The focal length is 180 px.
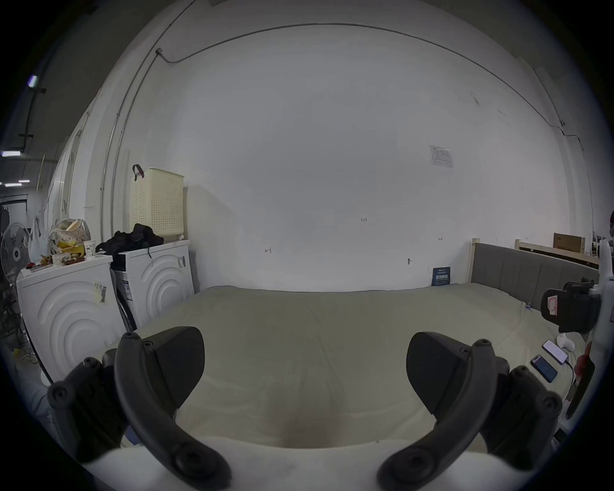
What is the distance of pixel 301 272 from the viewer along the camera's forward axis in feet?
3.958

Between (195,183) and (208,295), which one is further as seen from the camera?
(195,183)

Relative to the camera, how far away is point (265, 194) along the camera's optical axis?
3.841 feet

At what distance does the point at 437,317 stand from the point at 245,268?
1.210m

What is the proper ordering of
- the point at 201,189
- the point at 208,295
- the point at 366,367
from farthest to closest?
the point at 201,189
the point at 208,295
the point at 366,367

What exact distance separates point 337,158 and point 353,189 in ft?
0.766

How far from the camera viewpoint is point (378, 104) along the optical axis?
101.1cm

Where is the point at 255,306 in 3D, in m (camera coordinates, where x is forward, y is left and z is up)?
(0.907, 0.273, -0.321)

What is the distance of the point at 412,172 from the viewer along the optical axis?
1060 millimetres

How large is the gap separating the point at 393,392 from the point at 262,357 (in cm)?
40.8

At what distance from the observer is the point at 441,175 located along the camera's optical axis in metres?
1.037

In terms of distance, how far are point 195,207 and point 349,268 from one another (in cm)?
124.2

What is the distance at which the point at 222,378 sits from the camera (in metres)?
0.389

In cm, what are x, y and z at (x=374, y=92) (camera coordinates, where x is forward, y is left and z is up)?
(99.9, -51.7, 118.1)

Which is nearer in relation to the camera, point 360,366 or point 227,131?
point 360,366

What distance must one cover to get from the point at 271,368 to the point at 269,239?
0.866 meters

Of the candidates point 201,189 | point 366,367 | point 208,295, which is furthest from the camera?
point 201,189

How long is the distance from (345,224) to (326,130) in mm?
670

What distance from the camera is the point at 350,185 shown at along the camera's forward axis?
1.113 metres

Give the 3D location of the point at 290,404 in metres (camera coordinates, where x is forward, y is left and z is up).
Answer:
(0.328, 0.041, -0.384)

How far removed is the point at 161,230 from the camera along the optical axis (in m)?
0.921

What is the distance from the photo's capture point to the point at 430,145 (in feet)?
3.331

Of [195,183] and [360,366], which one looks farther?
[195,183]
